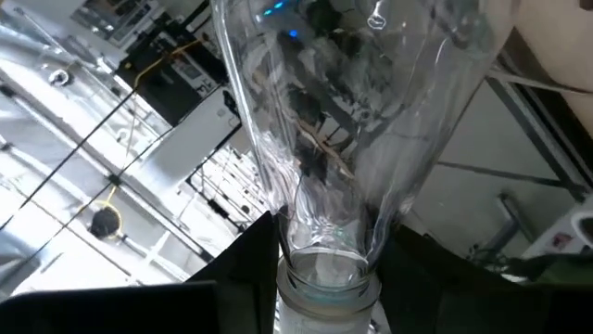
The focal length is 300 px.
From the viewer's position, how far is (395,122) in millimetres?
96

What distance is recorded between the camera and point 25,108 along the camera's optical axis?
2595mm

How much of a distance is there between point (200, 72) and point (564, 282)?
2.401 m

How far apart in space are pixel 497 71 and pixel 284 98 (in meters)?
0.297

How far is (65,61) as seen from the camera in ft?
9.303

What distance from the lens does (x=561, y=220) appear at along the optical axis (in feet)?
5.796

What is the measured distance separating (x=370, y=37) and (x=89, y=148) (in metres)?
3.397

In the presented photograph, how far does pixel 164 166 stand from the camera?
3.030 metres

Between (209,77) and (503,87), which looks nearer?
(503,87)

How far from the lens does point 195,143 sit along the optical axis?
3096mm

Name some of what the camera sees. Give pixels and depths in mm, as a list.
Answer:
- bottle (352, 139): 96 mm

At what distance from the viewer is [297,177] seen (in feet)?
0.315

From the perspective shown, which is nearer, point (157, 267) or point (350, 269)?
point (350, 269)

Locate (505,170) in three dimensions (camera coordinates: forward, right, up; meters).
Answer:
(2.040, 1.417, 0.002)

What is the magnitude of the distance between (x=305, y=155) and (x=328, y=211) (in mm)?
19

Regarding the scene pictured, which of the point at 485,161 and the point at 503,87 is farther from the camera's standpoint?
the point at 485,161

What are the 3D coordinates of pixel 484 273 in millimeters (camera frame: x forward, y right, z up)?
(62, 39, -22)

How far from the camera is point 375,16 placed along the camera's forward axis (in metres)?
0.090
